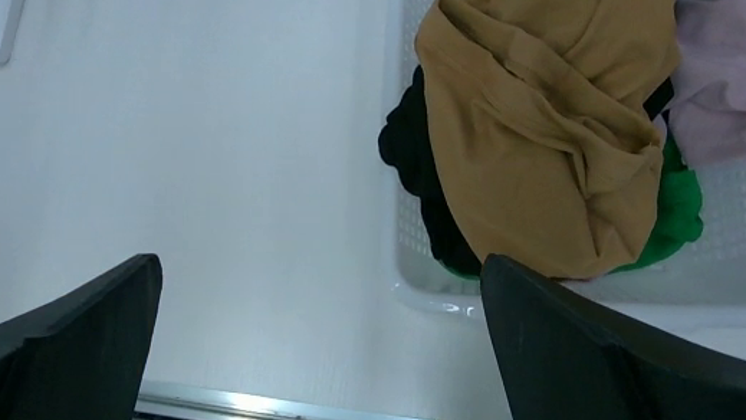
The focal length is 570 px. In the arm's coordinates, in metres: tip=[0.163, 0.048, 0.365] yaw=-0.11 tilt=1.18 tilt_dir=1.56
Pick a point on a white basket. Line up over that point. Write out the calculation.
White basket: at (720, 282)
Going straight down, the gripper lands at: (424, 331)
Gap right in the image ≈ 0.215 m
Gap up in the image ≈ 0.027 m
Image right, in the arm's axes = (cos(yaw), sin(yaw)) = (cos(-0.11), sin(-0.11)) = (0.994, -0.110)
Image up, in the arm's axes = (-sin(yaw), cos(yaw)) = (0.110, 0.994)
Move = gap right · image right + gap up · image up = 0.215 · (0.994, -0.110) + 0.027 · (0.110, 0.994) = (0.217, 0.003) m
Goal = tip + move = (0.163, 0.048) + (0.217, 0.003) = (0.380, 0.051) m
Length of the move = √(0.217² + 0.003²) = 0.217 m
Already lined up (within 0.02 m)? 0.217 ≥ 0.02, so no
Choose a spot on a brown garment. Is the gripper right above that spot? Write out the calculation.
Brown garment: at (542, 59)
Going straight down, the gripper lands at: (424, 331)
Gap right in the image ≈ 0.094 m
Gap up in the image ≈ 0.153 m
Image right, in the arm's axes = (cos(yaw), sin(yaw)) = (cos(-0.11), sin(-0.11)) = (0.994, -0.110)
Image up, in the arm's axes = (-sin(yaw), cos(yaw)) = (0.110, 0.994)
Move = gap right · image right + gap up · image up = 0.094 · (0.994, -0.110) + 0.153 · (0.110, 0.994) = (0.110, 0.142) m
Goal = tip + move = (0.163, 0.048) + (0.110, 0.142) = (0.273, 0.190) m
Length of the move = √(0.110² + 0.142²) = 0.180 m
Lined up (within 0.02 m)? 0.180 ≥ 0.02, so no
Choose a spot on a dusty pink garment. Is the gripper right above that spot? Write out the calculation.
Dusty pink garment: at (725, 118)
Going straight down, the gripper lands at: (424, 331)
Gap right in the image ≈ 0.217 m
Gap up in the image ≈ 0.131 m
Image right, in the arm's axes = (cos(yaw), sin(yaw)) = (cos(-0.11), sin(-0.11)) = (0.994, -0.110)
Image up, in the arm's axes = (-sin(yaw), cos(yaw)) = (0.110, 0.994)
Move = gap right · image right + gap up · image up = 0.217 · (0.994, -0.110) + 0.131 · (0.110, 0.994) = (0.230, 0.106) m
Goal = tip + move = (0.163, 0.048) + (0.230, 0.106) = (0.393, 0.154) m
Length of the move = √(0.230² + 0.106²) = 0.253 m
Lined up (within 0.02 m)? 0.253 ≥ 0.02, so no
